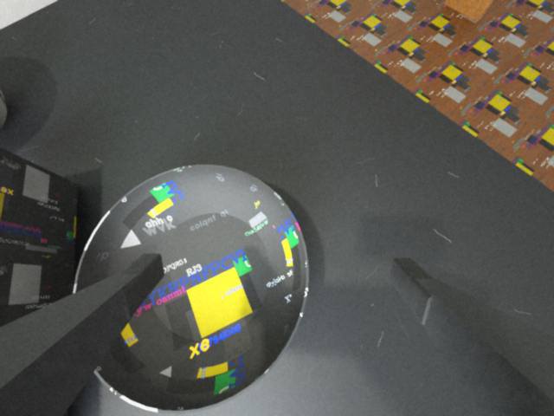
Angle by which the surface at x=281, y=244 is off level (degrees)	43
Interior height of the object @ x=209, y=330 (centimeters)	4
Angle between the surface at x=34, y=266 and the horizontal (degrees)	90
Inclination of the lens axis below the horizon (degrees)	71
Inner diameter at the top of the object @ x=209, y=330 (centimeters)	15
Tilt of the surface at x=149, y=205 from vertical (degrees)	34
